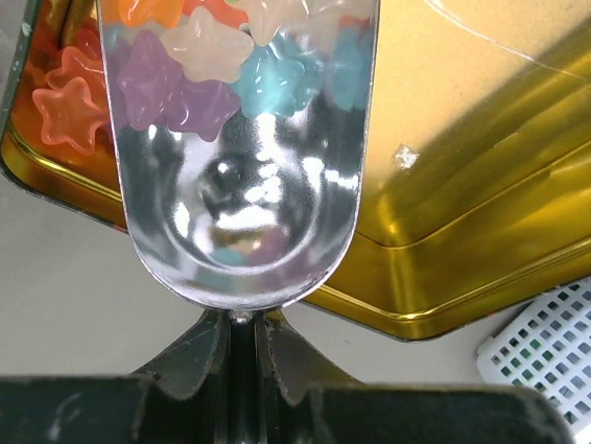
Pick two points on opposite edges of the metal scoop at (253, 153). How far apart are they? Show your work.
True size ≈ 6.7 cm
Edges: (115, 148), (363, 157)
Size in the image = √((363 - 115)² + (157 - 148)²) = 248 px
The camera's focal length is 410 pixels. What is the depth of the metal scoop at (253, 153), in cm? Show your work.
Distance = focal length × true size / size in the image = 410 × 6.7 / 248 = 11.1 cm
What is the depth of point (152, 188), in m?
0.109
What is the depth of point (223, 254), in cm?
11.1
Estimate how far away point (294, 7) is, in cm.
9.8
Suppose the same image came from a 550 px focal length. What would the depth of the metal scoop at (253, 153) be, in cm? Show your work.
Distance = focal length × true size / size in the image = 550 × 6.7 / 248 = 14.9 cm
